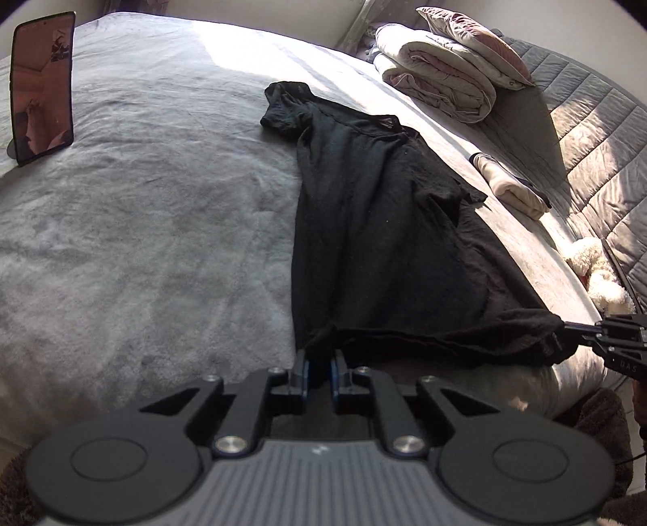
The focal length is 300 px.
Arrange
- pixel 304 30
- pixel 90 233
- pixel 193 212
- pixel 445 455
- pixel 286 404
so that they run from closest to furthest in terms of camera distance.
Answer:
pixel 445 455, pixel 286 404, pixel 90 233, pixel 193 212, pixel 304 30

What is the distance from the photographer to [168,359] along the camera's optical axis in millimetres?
149

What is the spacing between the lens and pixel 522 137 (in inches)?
37.55

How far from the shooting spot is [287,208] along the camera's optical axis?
0.271m

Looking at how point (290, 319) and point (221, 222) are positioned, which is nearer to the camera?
point (290, 319)

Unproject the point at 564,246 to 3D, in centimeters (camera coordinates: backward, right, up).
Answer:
(-63.4, 68.7, 10.8)

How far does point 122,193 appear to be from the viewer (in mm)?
206

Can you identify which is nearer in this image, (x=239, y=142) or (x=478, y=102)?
(x=239, y=142)

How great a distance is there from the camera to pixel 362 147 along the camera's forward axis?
422 mm

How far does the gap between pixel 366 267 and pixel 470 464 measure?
0.200 metres

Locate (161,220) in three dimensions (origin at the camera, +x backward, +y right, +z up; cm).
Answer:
(-20.9, -12.2, 5.0)

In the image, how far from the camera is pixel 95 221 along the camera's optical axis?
0.182 m

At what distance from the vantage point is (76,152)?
8.50 inches

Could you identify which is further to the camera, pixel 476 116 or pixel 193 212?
pixel 476 116

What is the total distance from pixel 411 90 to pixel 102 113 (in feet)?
3.729

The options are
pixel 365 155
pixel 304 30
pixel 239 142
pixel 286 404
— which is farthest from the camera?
pixel 304 30

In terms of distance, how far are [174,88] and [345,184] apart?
335 mm

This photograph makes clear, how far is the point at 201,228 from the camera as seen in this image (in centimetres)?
21.9

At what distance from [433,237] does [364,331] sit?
0.203 meters

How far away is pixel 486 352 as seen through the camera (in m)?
0.215

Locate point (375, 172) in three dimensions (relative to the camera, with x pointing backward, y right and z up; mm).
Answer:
(-372, 74, 146)

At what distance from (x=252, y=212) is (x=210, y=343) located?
0.421ft

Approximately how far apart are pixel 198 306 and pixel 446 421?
0.513ft
